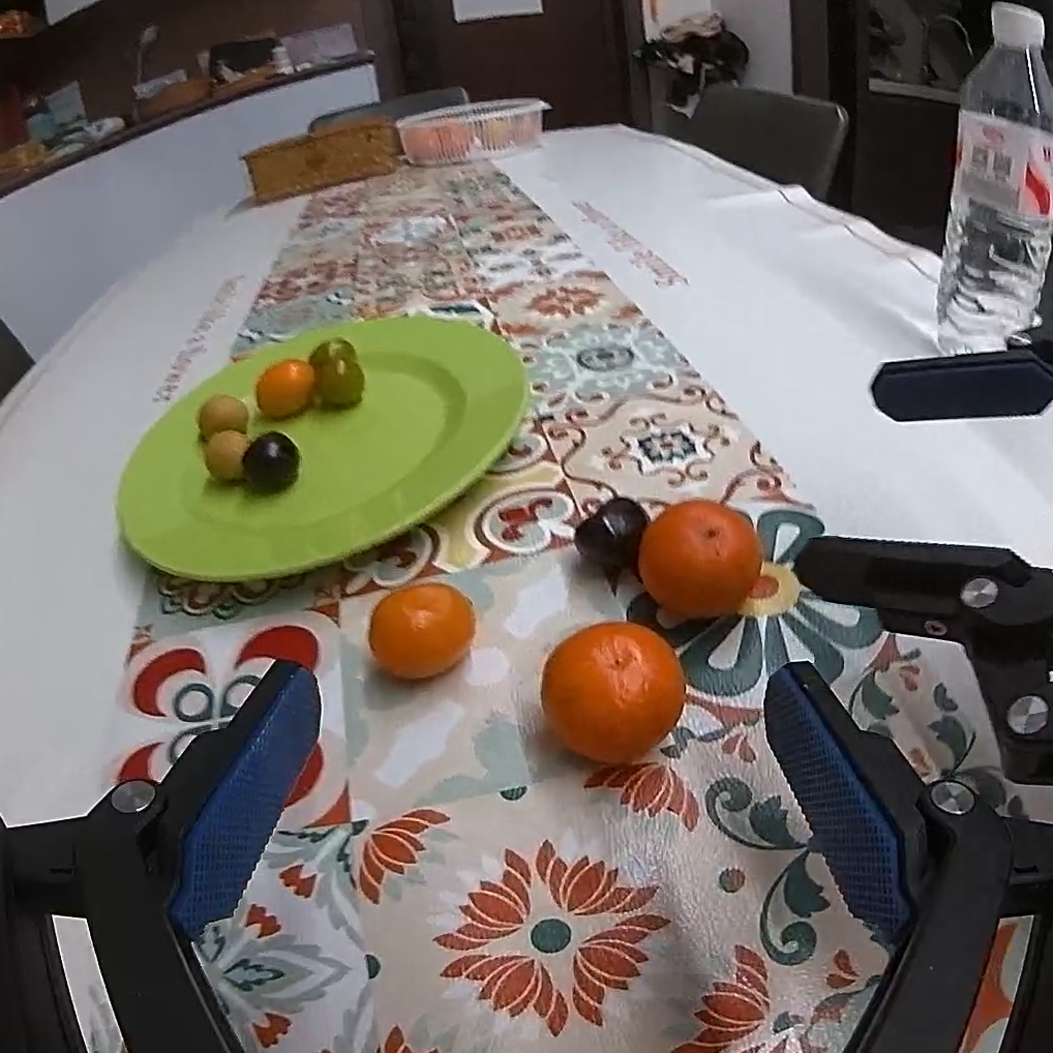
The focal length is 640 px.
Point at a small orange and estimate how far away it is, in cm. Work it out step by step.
Pixel: (423, 629)
Endpoints: (370, 648), (475, 615)
Apparent span = sqrt((475 - 370)^2 + (648 - 615)^2) = 110 px
Physical span: about 3.5 cm
Depth = focal length * physical span / apparent span = 640 * 3.5 / 110 = 20.4 cm
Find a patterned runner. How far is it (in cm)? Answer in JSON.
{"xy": [550, 932], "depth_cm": 13.5}
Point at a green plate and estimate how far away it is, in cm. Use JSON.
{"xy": [437, 415], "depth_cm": 31.5}
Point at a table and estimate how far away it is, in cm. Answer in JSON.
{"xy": [768, 229], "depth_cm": 52.8}
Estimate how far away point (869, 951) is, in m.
0.12
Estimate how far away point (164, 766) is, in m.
0.18
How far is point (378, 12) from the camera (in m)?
1.65
